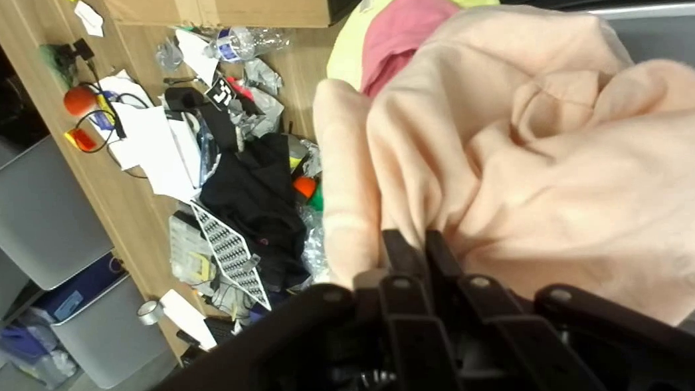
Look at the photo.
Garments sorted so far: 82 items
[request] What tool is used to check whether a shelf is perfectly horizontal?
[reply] A spirit level
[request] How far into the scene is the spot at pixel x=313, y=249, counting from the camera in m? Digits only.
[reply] 1.068
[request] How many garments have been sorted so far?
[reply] So far, 82 items have been sorted.
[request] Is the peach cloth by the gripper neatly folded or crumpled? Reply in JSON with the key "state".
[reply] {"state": "crumpled"}
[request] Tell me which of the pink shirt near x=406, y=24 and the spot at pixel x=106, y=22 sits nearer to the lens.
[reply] pink shirt near x=406, y=24
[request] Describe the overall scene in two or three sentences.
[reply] A black gripper is at a piece of soft peach fabric, with pink and yellow fabric just behind it. Beside it, a wooden surface is cluttered with papers, plastic packaging, black cloth and other odds and ends. Grey bins stand beyond the edge of the surface, and part of a cardboard box shows at the top.
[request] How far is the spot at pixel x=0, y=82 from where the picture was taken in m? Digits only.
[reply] 2.531
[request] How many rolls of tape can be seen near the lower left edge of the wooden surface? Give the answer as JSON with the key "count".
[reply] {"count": 1}
